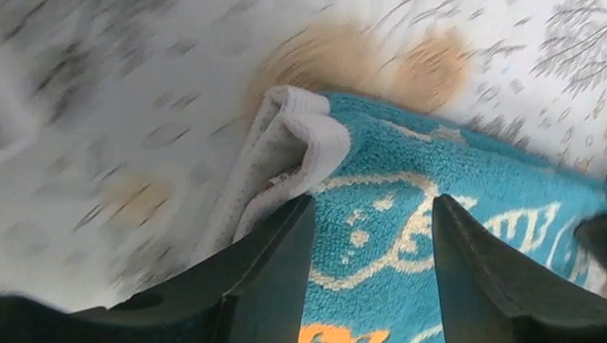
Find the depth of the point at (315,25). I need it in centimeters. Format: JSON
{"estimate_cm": 12.5}

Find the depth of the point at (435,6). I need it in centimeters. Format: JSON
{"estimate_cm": 14.1}

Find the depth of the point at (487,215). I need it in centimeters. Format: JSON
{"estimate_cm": 19.5}

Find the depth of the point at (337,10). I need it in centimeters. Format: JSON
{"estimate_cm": 12.6}

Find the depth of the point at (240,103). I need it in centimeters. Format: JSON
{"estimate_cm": 12.7}

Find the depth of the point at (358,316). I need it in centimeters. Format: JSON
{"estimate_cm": 18.8}

